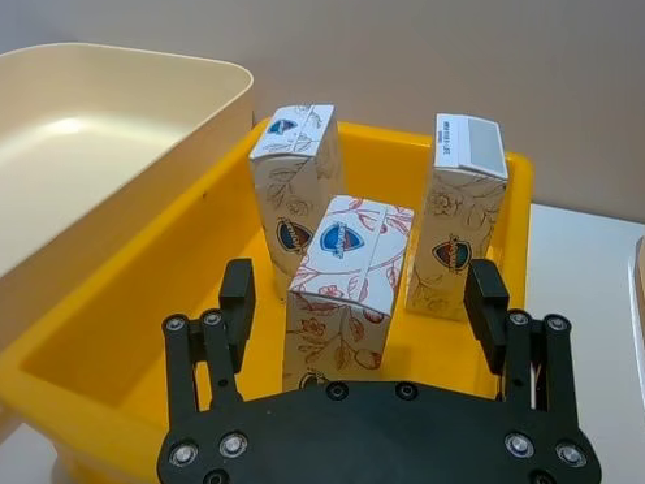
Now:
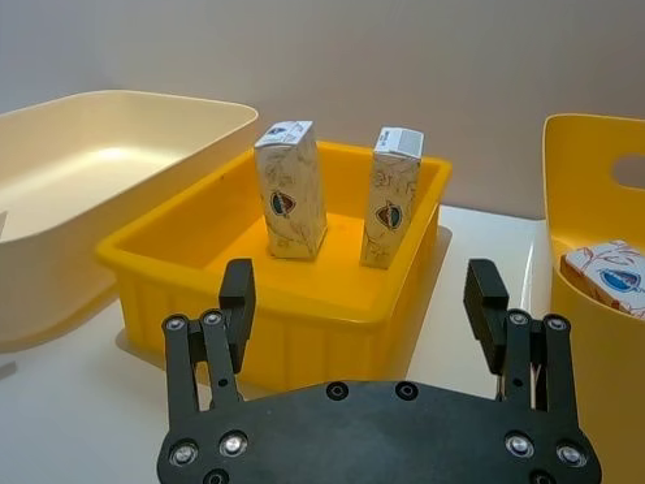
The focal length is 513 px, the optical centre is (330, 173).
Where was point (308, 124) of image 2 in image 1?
[328, 111]
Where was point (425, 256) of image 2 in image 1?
hidden
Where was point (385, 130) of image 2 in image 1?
[443, 120]
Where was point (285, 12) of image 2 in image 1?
out of view
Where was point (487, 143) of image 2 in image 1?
[568, 121]
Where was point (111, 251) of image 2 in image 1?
[12, 380]
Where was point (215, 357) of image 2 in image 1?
on the gripper
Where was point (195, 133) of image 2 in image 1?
[174, 99]
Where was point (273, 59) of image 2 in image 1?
[273, 1]
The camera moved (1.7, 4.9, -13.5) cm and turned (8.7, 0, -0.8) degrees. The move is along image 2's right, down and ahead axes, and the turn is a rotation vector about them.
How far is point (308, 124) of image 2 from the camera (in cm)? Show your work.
Same point in image 1: (328, 111)
Lens distortion: small
Corrected for the turn = (328, 111) rotated by (-8.7, 0, 0.8) degrees = (328, 189)
Parallax in y = 189 - 124 = 65 px
Pixels from centre = 189 - 173 = 16 px
Depth = (focal length * move down - pixels from centre * move ahead) / parallax = (513 * 4.9 - 16 * (-13.5)) / 65 = (2513.7 - (-216)) / 65 = 2729.7 / 65 = 42.0 cm
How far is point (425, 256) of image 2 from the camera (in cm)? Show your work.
Same point in image 1: hidden, so can't triangulate
Depth ≈ 40.9 cm
